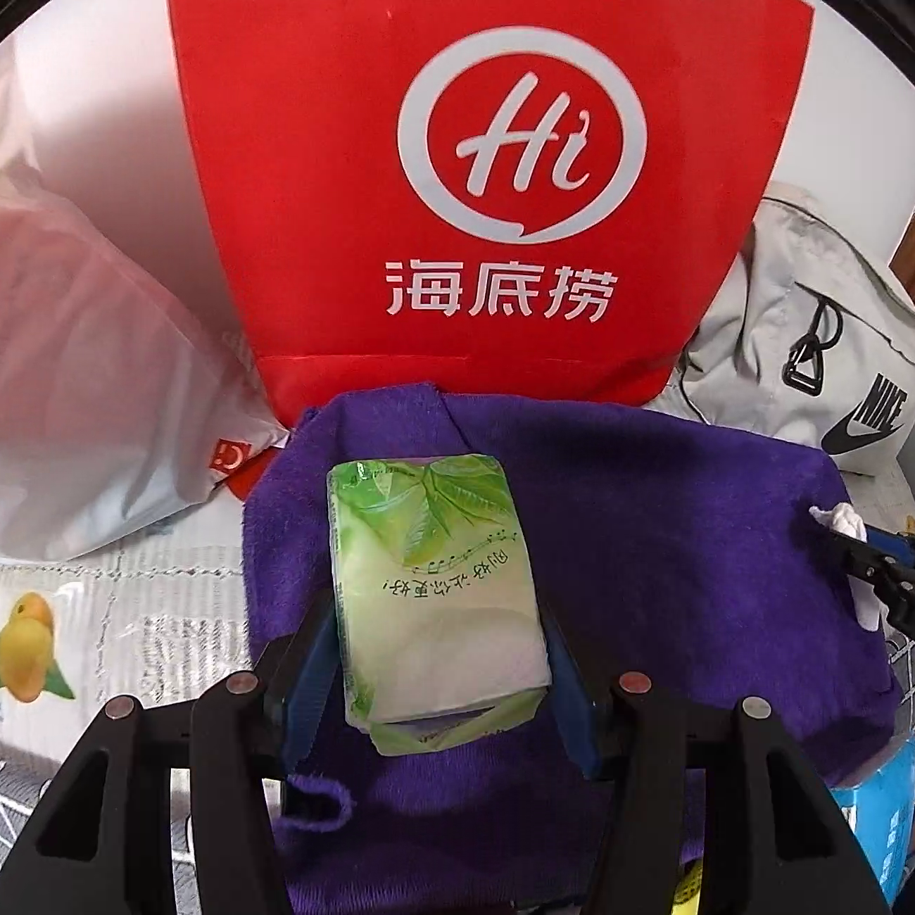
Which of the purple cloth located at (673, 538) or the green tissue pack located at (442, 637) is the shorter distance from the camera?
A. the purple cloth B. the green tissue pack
B.
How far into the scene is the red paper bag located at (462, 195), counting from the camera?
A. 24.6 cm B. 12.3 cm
B.
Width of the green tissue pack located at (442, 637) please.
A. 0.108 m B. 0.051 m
B.
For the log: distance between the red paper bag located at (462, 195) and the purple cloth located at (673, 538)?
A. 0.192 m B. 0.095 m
A.
